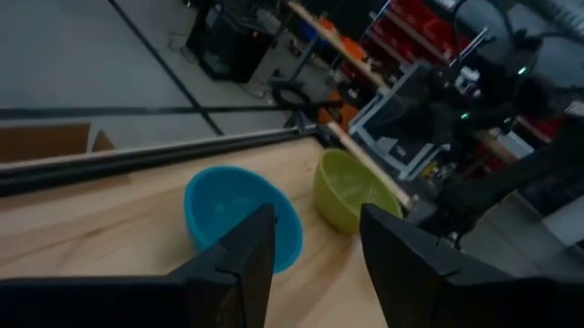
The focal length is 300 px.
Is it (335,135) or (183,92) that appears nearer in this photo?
(335,135)

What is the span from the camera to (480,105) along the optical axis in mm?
434

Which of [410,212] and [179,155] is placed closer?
[179,155]

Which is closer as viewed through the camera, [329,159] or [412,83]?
[329,159]

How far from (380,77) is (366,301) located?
8.646 ft

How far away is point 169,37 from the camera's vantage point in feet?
9.010

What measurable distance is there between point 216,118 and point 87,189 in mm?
1965

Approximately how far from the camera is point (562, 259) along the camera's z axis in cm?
457.1

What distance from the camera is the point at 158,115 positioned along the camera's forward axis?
1887 mm

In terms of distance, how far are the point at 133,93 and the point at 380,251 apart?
85.19 inches

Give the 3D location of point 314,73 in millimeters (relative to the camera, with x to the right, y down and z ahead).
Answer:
(299, -1390, 4377)

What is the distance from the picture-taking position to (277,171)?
22.75 inches

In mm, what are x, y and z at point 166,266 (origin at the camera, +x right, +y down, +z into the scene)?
(-141, 110, 325)

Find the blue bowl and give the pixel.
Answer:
(239, 211)

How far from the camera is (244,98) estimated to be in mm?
2729

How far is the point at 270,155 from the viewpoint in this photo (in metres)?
0.604

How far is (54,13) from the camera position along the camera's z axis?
2006 mm

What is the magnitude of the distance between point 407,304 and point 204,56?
116.07 inches
